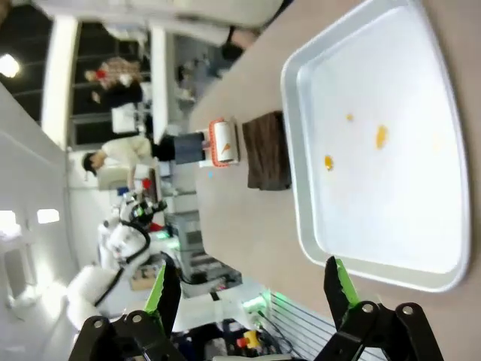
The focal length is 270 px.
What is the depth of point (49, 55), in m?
4.204
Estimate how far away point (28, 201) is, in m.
2.942
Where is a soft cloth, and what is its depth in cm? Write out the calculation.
Pixel: (264, 134)
Opposite edges: (263, 115), (270, 190)
Span in the image = √((270 − 263)² + (190 − 115)²) = 75 px
Actual span ≈ 16.2 cm
Distance = focal length × actual span ÷ span in the image = 270 × 16.2 ÷ 75 = 58.3 cm
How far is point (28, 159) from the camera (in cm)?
304.8
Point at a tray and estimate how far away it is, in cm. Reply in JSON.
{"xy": [368, 98], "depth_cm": 33.2}
